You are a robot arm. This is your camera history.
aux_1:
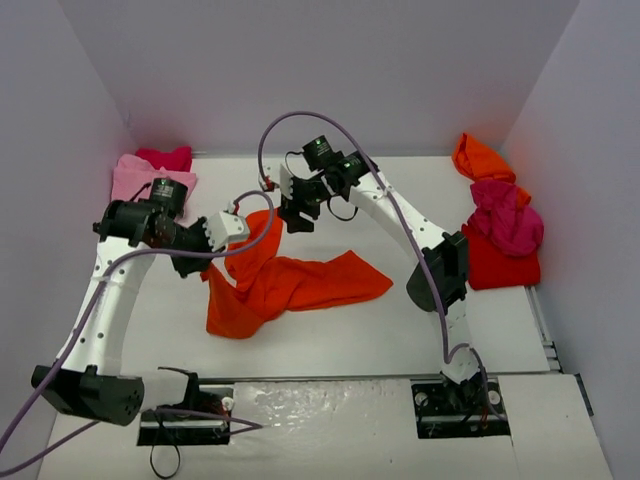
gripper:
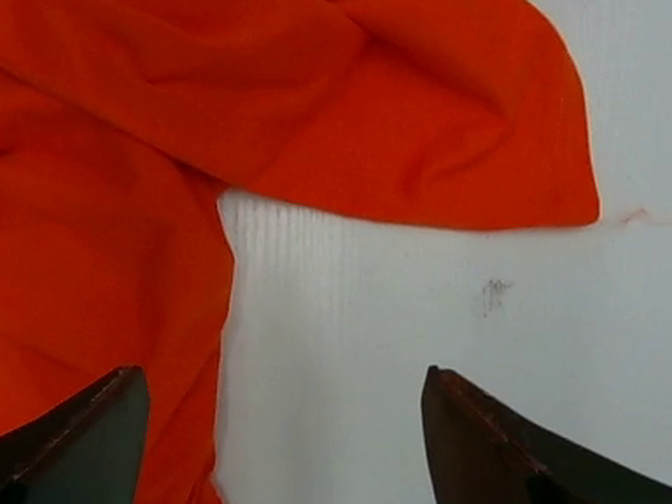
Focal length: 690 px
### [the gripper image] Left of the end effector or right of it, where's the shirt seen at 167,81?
Left

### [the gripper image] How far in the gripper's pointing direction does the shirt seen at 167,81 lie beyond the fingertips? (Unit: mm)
166 mm

